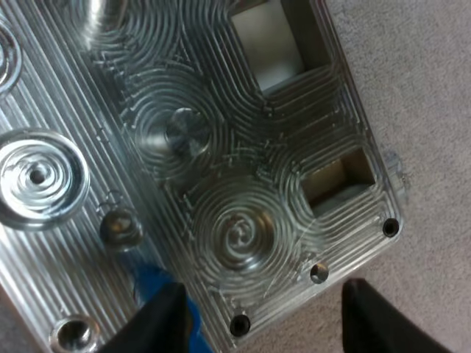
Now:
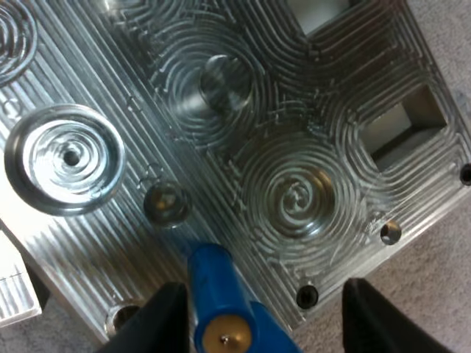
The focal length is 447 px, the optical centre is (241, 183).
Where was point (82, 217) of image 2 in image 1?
[40, 233]
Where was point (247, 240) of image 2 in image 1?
[192, 269]
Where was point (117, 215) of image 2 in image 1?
[74, 234]
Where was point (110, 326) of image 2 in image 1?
[53, 338]
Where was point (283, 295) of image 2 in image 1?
[219, 322]
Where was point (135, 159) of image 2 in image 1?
[98, 185]
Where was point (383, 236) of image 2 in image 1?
[312, 275]
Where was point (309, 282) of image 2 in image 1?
[243, 312]
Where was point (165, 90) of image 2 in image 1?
[133, 126]
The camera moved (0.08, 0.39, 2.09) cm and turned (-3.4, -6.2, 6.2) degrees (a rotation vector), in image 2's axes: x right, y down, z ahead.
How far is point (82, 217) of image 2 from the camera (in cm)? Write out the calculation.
Match in image 1: (40, 233)
Lens distortion: small
Corrected for the turn = (40, 233) rotated by (3.4, 6.2, -6.2) degrees = (101, 223)
Shift in x = 101 − 82 = 19 px
Pixels from centre = 101 − 241 = -140 px
Depth = (focal length × move right − pixels from centre × move ahead) ÷ shift = (447 × 0.08 − (-140) × 2.09) ÷ 19 = (35.76 − (-292.6)) ÷ 19 = 328.36 ÷ 19 = 17.3 cm
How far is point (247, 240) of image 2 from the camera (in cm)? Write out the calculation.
Match in image 1: (192, 269)
Lens distortion: small
Corrected for the turn = (192, 269) rotated by (3.4, 6.2, -6.2) degrees = (249, 244)
Shift in y = 244 − 240 = 4 px, too small to triangulate
Estimated depth ≈ 18.2 cm
